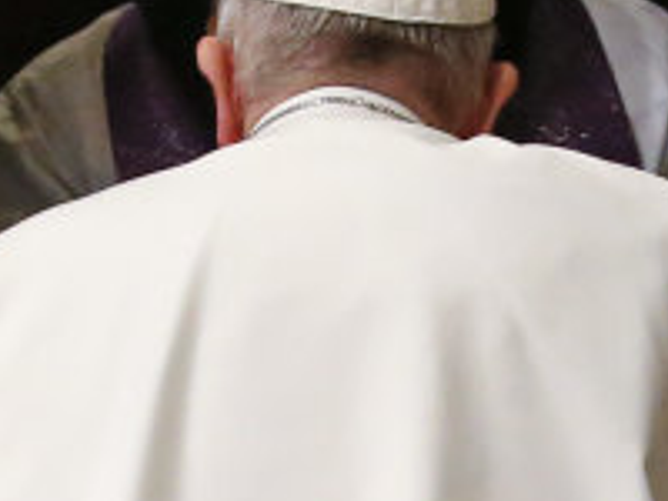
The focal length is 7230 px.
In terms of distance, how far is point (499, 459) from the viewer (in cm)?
611

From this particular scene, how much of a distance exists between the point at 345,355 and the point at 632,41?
141 inches

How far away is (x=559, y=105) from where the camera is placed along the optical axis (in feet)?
31.2

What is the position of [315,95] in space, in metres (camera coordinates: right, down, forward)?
(-0.02, -0.14, 6.40)

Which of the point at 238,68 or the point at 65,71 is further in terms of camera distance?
the point at 65,71

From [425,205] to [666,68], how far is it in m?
3.45

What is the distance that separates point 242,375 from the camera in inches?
240

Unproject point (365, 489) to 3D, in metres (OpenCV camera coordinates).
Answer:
(0.03, 0.20, 6.08)

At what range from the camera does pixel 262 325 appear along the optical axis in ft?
20.0

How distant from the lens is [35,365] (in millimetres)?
6253

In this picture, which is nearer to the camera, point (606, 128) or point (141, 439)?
point (141, 439)

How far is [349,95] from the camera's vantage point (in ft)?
21.0

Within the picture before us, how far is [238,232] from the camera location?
612 cm

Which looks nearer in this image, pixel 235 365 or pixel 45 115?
pixel 235 365

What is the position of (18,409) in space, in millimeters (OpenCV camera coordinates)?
(-273, 137, 6253)

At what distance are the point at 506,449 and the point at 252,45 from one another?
23.0 inches

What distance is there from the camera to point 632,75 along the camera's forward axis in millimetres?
9575

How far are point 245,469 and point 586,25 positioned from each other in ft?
11.9

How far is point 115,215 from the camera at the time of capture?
6.27 metres

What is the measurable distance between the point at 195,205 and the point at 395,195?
18 centimetres

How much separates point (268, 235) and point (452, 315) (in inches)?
6.8
